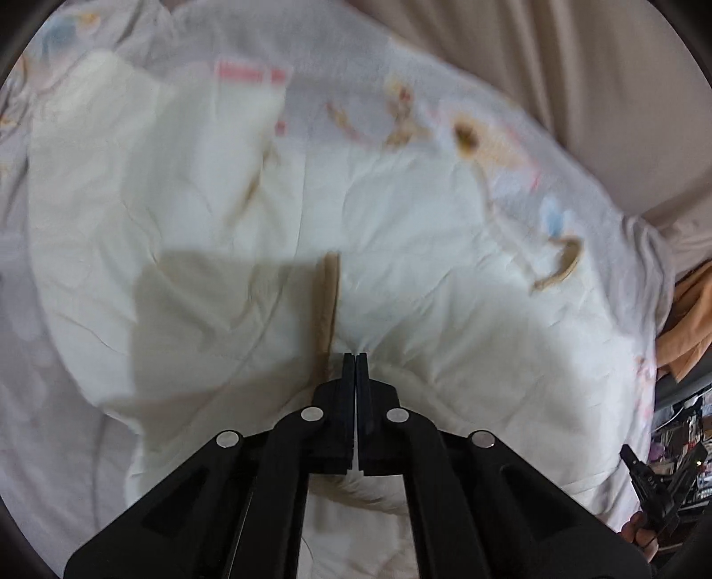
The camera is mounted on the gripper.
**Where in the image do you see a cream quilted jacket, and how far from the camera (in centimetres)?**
(401, 223), 18 cm

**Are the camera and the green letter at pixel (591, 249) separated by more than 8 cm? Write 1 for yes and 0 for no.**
no green letter in this image

